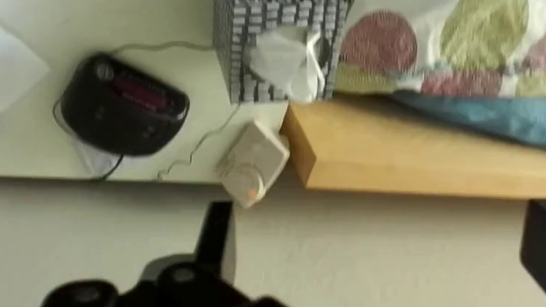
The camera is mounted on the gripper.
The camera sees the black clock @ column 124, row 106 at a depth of 63.3 centimeters.
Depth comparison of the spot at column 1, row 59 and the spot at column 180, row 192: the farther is the spot at column 180, row 192.
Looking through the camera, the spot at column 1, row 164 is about 70.6 centimeters away.
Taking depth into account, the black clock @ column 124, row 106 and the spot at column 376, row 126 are 35.3 centimeters apart.
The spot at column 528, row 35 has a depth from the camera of 75.5 centimeters.
